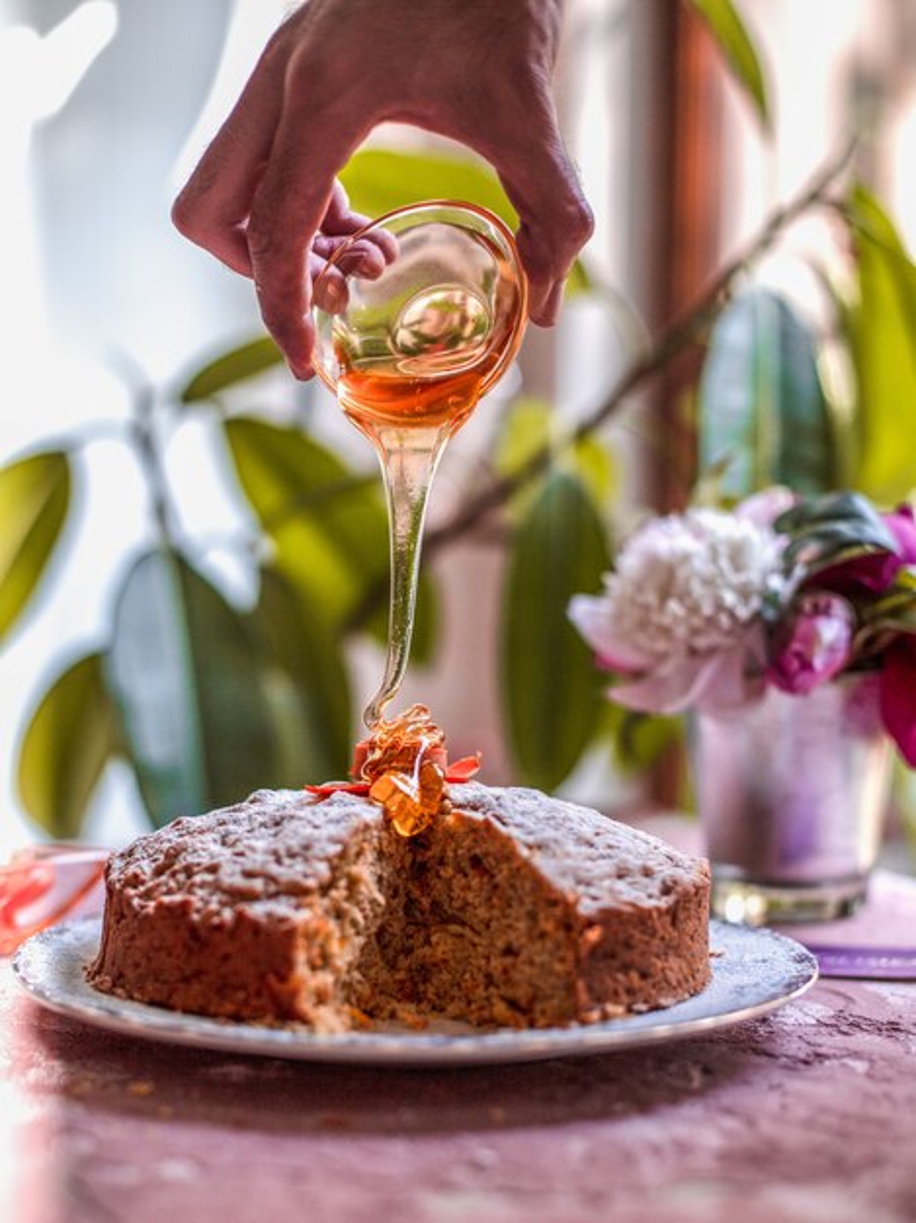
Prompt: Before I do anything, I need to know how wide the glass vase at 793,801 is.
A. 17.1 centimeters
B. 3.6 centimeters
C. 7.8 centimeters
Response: C

